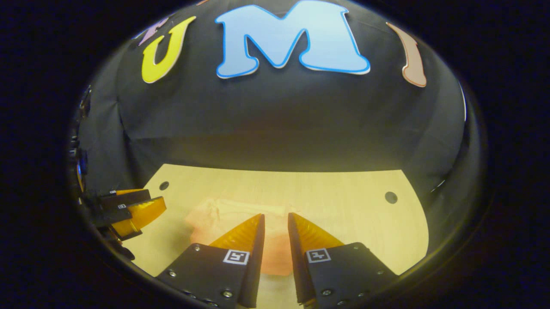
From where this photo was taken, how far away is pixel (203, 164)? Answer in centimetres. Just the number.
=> 53.6
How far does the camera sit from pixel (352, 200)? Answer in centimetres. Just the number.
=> 36.7
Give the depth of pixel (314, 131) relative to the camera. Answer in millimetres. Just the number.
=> 354
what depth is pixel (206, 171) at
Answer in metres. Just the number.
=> 0.534
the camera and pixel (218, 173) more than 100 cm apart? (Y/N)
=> N
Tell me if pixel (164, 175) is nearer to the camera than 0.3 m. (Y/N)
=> N
